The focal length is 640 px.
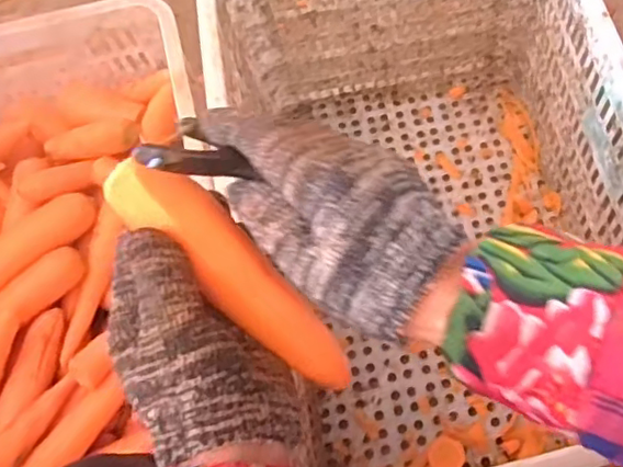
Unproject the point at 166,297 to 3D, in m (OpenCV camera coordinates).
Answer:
(-0.061, 0.027, 0.306)

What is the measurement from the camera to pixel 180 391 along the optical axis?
0.290 m

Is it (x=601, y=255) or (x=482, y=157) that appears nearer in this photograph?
(x=601, y=255)

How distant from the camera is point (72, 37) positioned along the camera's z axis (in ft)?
2.633

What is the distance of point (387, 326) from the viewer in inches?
10.88

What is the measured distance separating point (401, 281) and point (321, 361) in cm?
9.6

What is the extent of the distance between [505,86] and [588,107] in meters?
0.272

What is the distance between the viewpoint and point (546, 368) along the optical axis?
24.7 centimetres

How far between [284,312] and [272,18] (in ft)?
1.906

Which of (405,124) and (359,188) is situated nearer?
(359,188)

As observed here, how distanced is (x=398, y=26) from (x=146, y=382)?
2.261 ft

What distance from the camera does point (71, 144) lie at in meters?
0.809

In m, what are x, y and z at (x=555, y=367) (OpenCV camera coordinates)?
(0.097, 0.053, 0.245)

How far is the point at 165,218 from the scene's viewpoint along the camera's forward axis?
1.046 ft

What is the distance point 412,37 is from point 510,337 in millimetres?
718

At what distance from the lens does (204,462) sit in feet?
0.941

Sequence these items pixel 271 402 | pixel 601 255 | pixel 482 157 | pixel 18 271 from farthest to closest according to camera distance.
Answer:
pixel 482 157, pixel 18 271, pixel 271 402, pixel 601 255

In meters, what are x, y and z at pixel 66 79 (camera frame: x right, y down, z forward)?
(-0.287, -0.190, 0.837)

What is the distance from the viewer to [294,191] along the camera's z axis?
282 mm

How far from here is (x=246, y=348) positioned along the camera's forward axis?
32.9cm

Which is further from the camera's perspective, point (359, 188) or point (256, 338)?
point (256, 338)

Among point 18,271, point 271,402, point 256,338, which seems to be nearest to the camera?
point 271,402

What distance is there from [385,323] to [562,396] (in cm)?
7.8
